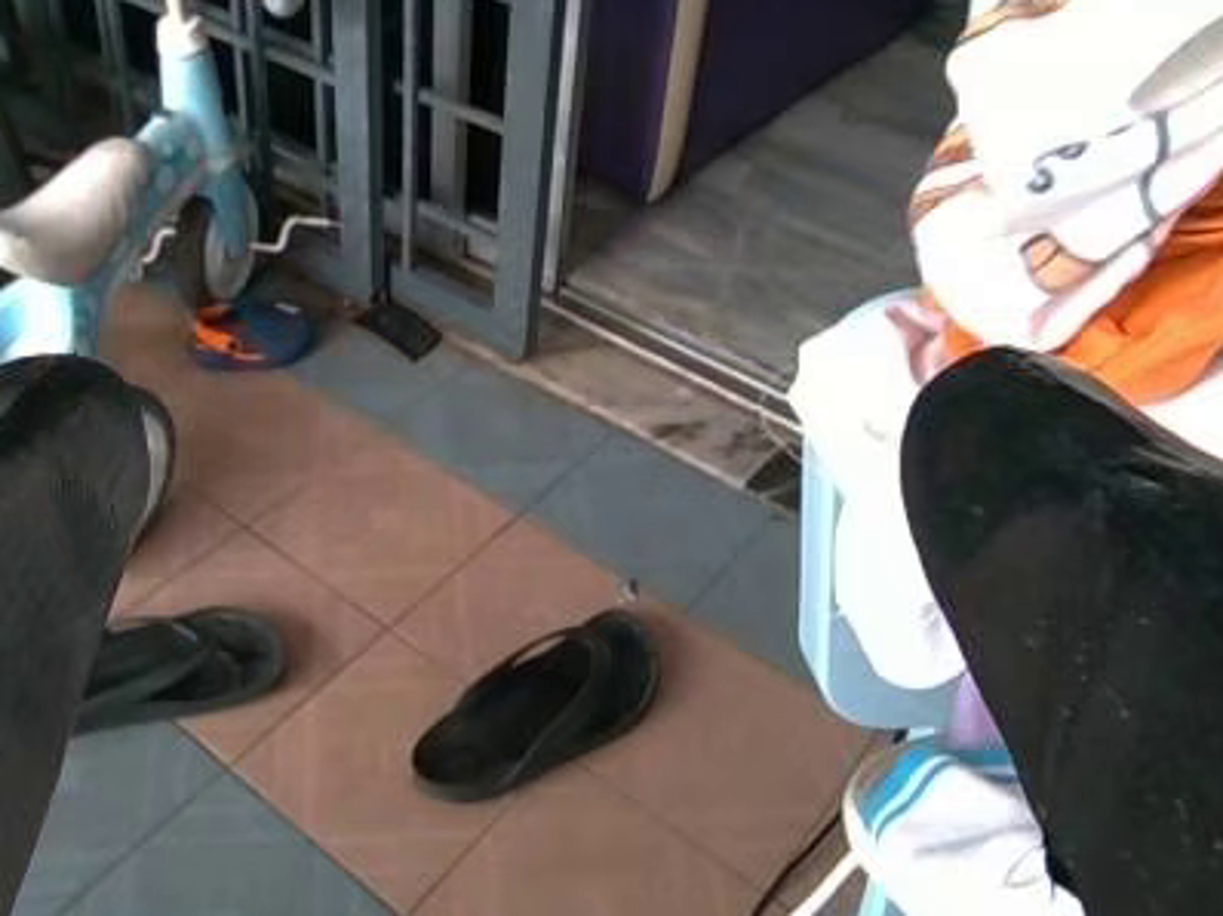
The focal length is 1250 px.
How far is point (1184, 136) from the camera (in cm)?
27.7
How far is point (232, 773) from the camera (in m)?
0.986
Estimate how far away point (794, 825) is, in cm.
95.6
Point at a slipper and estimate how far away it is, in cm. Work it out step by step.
Location: (536, 702)
Opposite edges: (415, 773), (660, 646)
Apparent span = sqrt((660 - 415)^2 + (773 - 646)^2) = 276 px
True span ≈ 23.1 cm
Distance from the camera = focal length * true span / apparent span = 1250 * 23.1 / 276 = 104.6 cm
